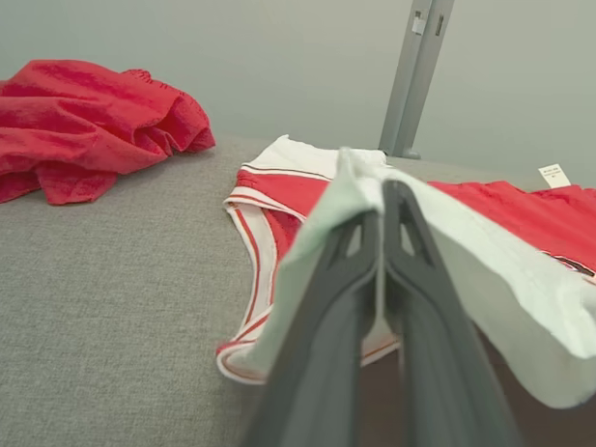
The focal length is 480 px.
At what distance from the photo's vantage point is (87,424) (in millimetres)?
240

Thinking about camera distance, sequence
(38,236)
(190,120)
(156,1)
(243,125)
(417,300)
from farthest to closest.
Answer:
(243,125) > (156,1) > (190,120) > (38,236) > (417,300)

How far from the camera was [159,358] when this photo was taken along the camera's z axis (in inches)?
10.66

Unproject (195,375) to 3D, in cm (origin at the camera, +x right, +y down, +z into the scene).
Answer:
(-5.2, 7.8, 26.5)

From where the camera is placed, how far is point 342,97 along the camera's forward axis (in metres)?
0.826

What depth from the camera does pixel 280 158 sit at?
466 mm

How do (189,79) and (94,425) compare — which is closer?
(94,425)

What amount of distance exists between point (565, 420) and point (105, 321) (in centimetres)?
26.9

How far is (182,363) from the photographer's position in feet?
0.886

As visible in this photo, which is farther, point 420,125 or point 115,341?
point 420,125

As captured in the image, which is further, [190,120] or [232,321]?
[190,120]

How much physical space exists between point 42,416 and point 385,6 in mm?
722

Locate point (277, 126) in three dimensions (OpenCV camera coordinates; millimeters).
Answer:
(-35, -174, 848)

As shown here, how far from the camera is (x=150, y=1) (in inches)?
28.67

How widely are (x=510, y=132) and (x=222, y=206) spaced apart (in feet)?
2.325

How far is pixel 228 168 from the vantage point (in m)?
0.450

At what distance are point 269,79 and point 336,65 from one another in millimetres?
119

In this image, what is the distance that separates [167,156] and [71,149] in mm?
105

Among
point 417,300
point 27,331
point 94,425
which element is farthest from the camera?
point 27,331

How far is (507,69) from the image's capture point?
0.815 meters

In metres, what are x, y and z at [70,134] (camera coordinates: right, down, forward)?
(-0.160, -0.064, 0.352)

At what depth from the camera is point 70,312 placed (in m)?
0.289

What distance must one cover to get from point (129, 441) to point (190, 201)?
0.196m
